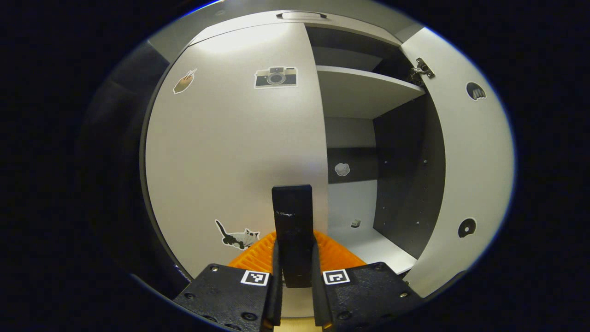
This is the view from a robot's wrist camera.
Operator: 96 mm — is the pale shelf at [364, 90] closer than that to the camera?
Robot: nope
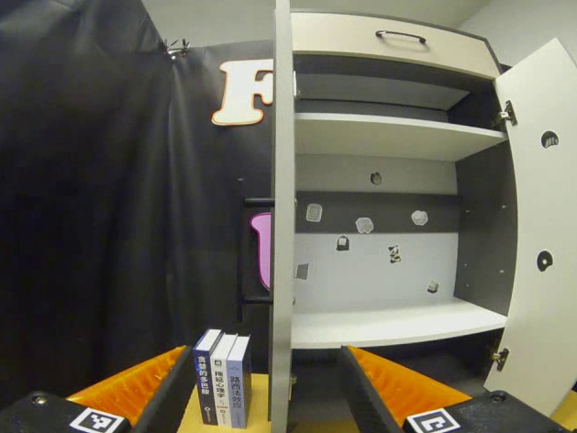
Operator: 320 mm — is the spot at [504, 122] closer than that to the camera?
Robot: nope
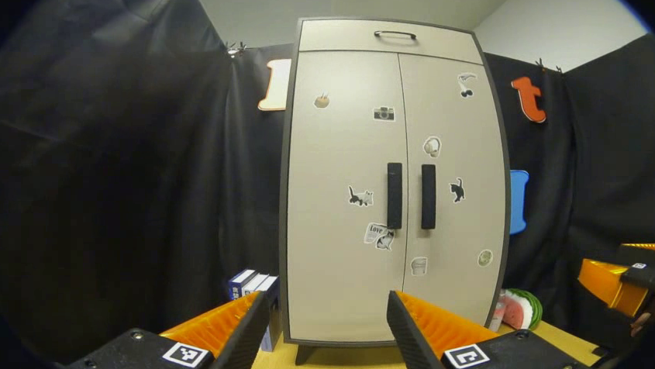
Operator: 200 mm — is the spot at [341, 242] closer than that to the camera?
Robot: nope
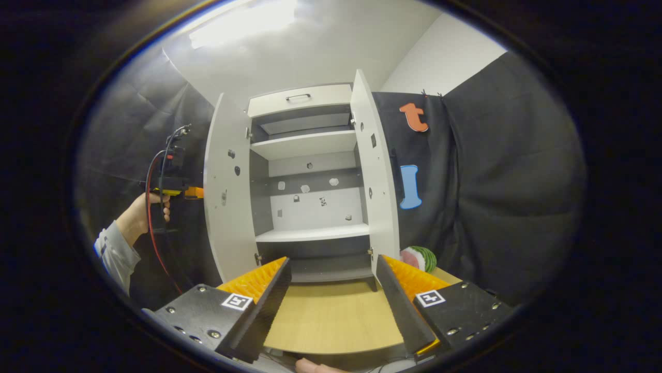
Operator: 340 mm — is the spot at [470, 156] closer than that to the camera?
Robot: nope
